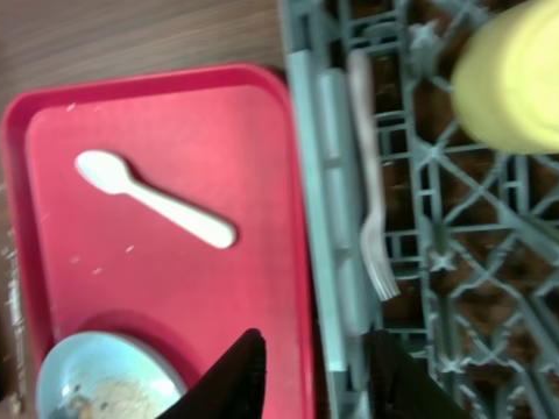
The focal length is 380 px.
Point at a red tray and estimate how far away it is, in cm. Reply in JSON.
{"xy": [125, 277], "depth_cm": 34.9}
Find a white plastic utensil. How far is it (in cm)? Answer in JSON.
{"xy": [101, 167], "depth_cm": 33.4}
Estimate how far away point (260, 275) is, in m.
0.308
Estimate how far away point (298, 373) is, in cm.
31.1
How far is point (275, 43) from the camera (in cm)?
27.8
